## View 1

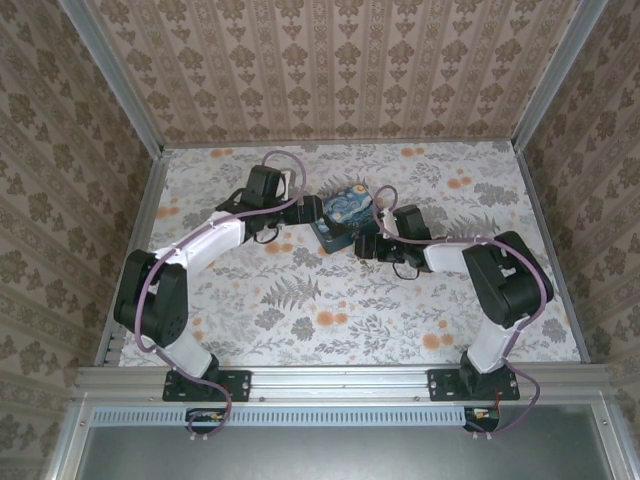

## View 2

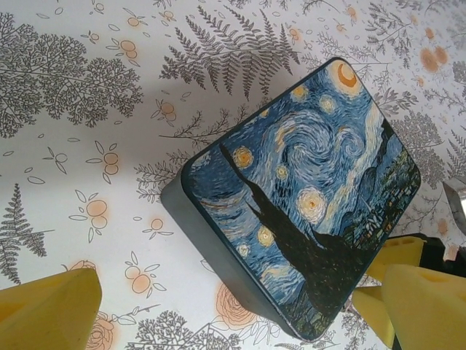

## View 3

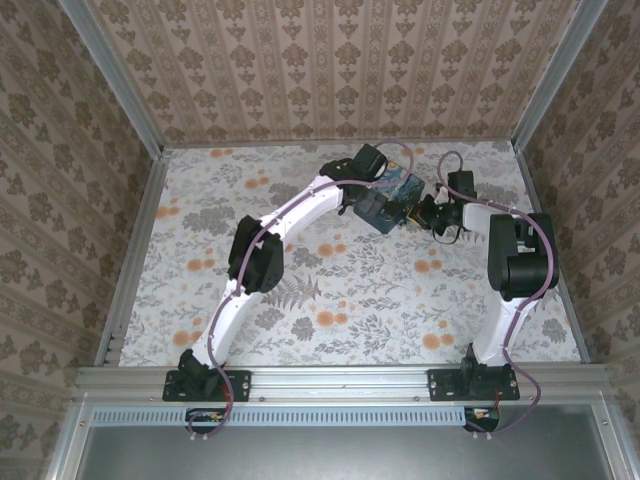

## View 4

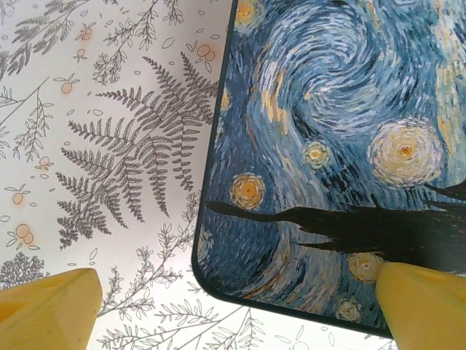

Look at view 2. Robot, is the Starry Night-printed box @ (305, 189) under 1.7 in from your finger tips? no
